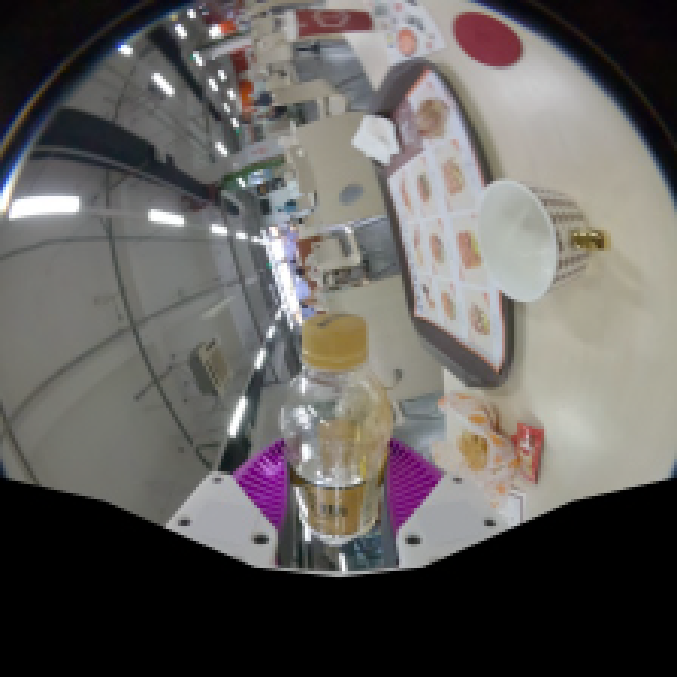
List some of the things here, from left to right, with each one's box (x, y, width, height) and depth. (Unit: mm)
- crumpled white napkin: [351, 115, 48, 51]; 337 mm
- orange food wrapper: [438, 393, 82, 115]; 287 mm
- white patterned cup: [478, 178, 133, 124]; 114 mm
- red sauce packet: [511, 423, 33, 61]; 219 mm

